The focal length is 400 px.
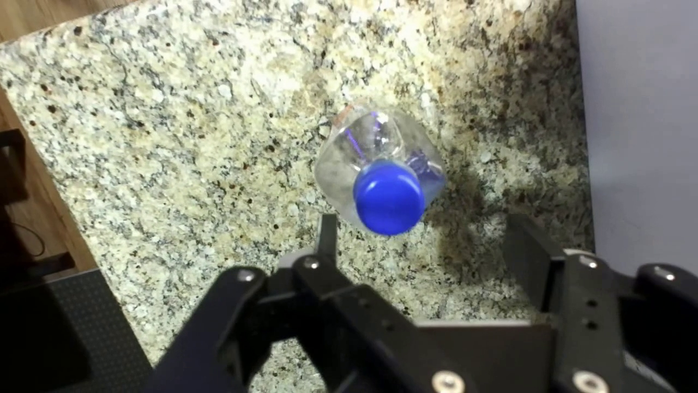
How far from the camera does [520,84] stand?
0.332 metres

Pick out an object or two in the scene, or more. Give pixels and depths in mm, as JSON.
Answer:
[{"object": "box wall", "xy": [637, 136], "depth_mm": 279}, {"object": "cap", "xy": [389, 198], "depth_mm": 170}]

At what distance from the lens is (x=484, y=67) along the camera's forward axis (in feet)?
1.074

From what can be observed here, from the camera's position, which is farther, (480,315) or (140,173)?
(480,315)

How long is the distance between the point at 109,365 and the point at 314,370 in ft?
4.412

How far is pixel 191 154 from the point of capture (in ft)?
1.128

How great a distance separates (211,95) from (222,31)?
0.167ft

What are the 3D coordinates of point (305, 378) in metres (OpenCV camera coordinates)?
(-0.048, 0.190, 0.421)

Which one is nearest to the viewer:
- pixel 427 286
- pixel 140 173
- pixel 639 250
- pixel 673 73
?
pixel 673 73

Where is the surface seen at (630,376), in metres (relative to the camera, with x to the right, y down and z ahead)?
(0.051, 0.033, 0.074)

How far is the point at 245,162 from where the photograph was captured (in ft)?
1.139

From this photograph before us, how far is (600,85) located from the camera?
12.16 inches

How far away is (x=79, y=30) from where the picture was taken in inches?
12.29

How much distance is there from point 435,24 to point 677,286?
0.264 metres

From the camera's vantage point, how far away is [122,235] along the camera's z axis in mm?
366

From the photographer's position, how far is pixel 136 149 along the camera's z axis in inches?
13.44

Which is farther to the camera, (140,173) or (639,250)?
(140,173)

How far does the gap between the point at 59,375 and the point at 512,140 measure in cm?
172.4
